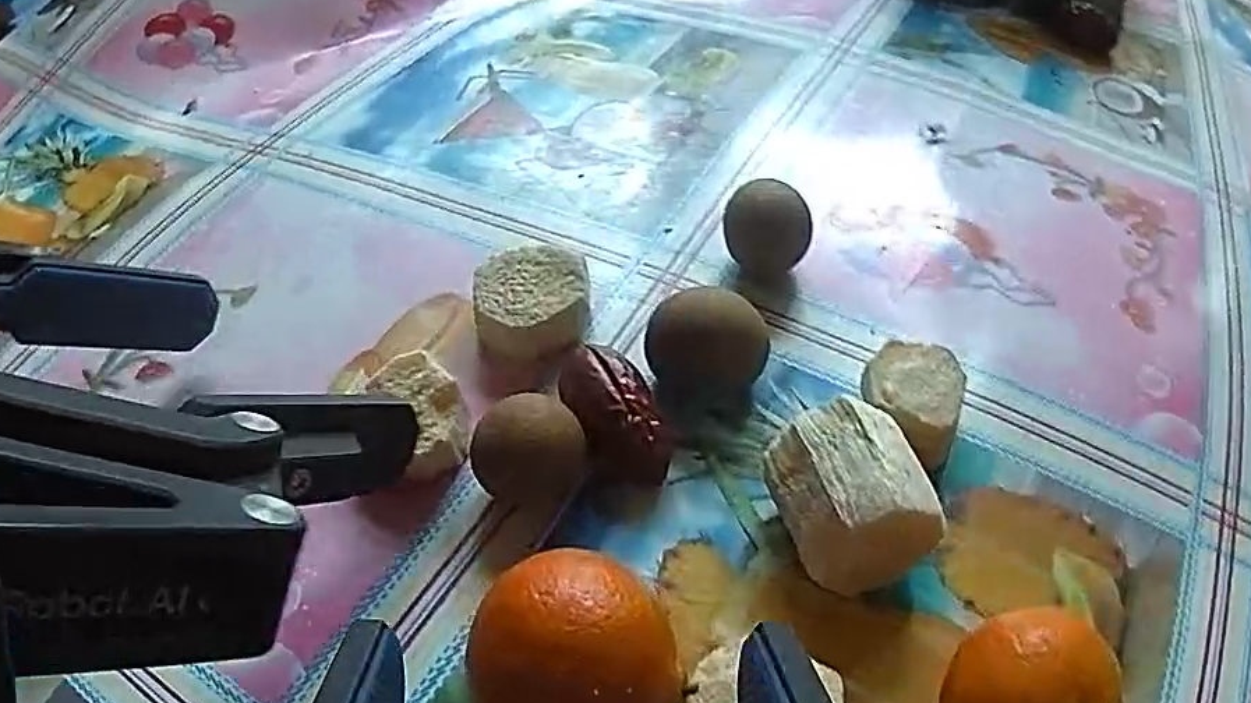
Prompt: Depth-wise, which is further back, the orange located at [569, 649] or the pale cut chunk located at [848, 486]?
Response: pale cut chunk

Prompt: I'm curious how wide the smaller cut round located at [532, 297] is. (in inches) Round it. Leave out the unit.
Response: 1

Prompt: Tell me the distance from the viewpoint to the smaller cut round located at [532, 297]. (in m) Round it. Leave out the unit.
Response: 0.19

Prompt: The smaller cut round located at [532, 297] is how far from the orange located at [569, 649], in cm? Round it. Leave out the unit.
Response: 9

